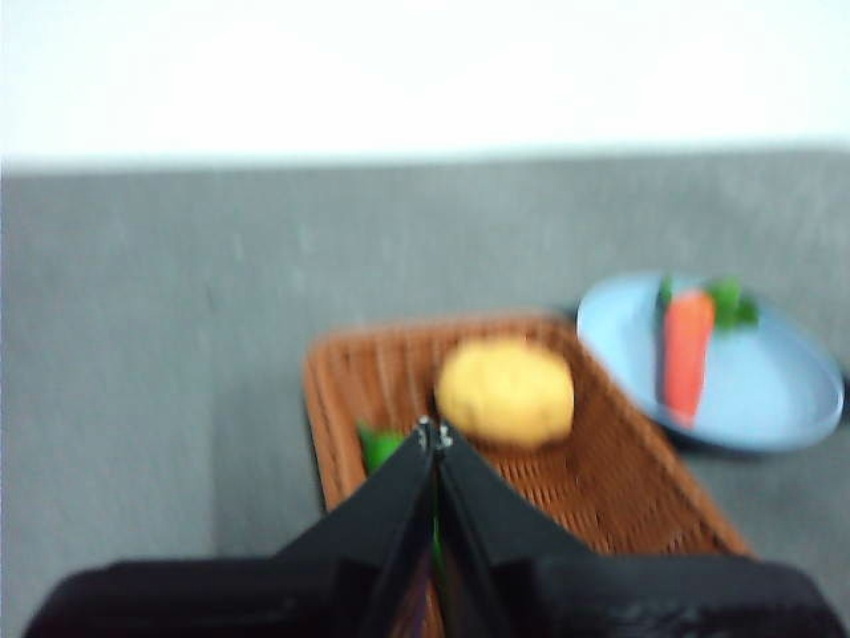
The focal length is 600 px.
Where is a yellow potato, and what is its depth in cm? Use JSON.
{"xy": [502, 388], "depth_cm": 36.6}
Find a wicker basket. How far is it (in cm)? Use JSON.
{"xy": [612, 484], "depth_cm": 36.2}
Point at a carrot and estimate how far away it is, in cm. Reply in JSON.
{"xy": [688, 318], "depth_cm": 51.4}
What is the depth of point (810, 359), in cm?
50.8
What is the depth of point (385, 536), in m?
0.084
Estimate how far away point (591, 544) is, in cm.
34.8
